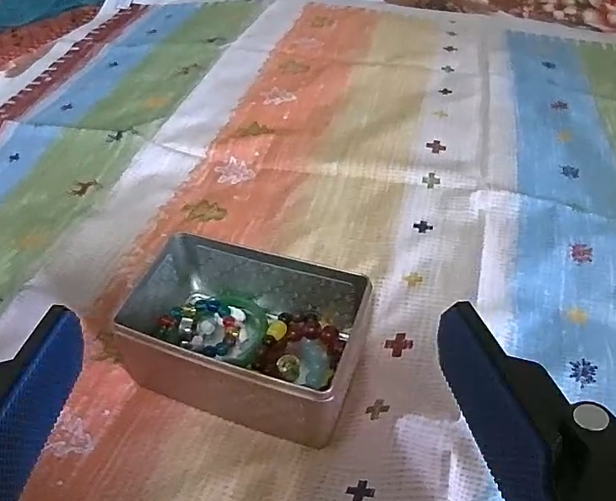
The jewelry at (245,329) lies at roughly 37.2 cm from the camera.
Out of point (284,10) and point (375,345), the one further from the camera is point (284,10).
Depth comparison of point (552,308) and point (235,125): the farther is point (235,125).
